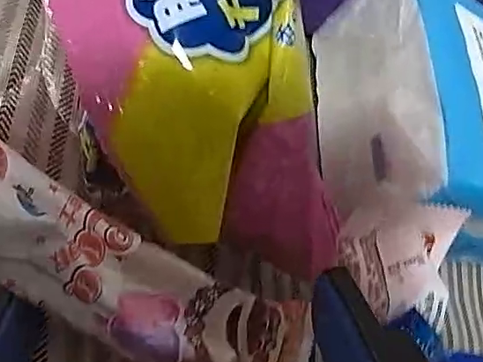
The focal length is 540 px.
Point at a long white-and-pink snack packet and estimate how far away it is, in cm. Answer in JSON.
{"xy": [39, 240], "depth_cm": 9.6}
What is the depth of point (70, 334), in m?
0.123
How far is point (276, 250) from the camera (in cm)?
13.0
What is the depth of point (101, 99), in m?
0.112
